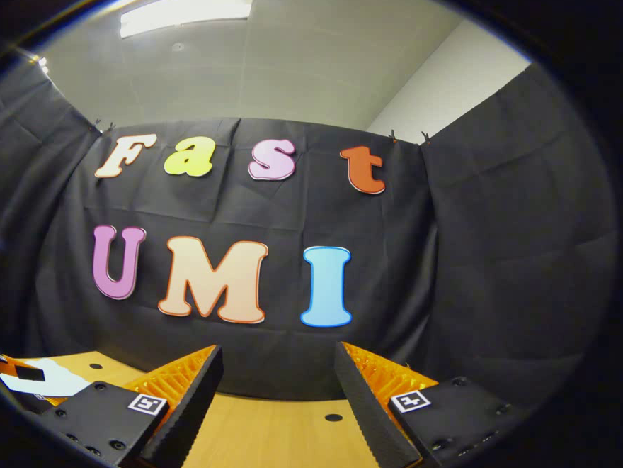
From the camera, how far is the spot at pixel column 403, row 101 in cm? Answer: 140.4
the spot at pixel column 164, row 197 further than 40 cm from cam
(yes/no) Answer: Yes.
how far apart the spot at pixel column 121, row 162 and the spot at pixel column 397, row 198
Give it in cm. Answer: 126.9
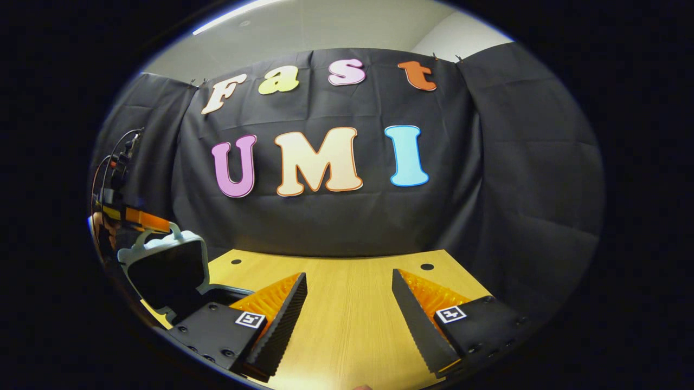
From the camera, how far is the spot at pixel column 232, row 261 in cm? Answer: 64.4
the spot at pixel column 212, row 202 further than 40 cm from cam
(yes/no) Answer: Yes.
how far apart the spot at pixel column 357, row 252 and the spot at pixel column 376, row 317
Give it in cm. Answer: 39.1
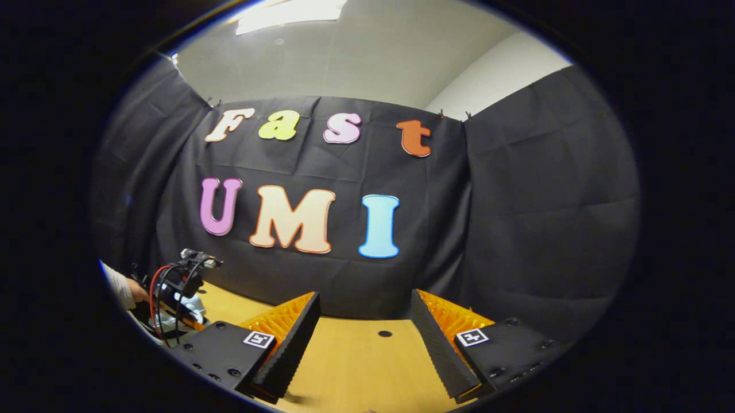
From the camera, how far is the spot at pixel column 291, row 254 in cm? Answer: 70.0
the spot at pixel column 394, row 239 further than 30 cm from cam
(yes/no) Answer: Yes.
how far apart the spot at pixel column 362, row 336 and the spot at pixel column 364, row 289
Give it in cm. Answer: 23.4
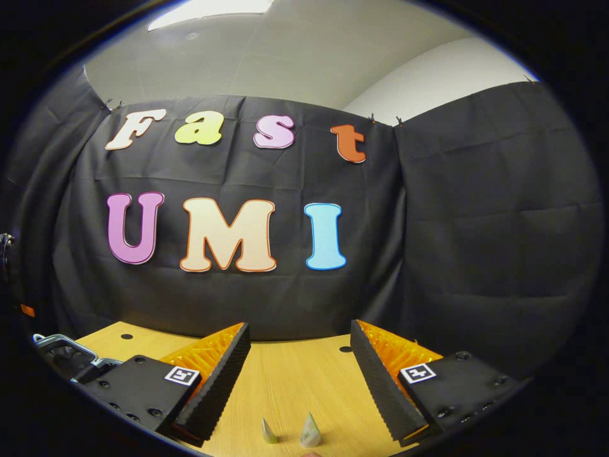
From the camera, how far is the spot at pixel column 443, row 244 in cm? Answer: 77.1
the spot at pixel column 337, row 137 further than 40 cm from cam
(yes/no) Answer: Yes.
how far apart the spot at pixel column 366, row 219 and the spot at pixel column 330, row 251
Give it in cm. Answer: 24.5
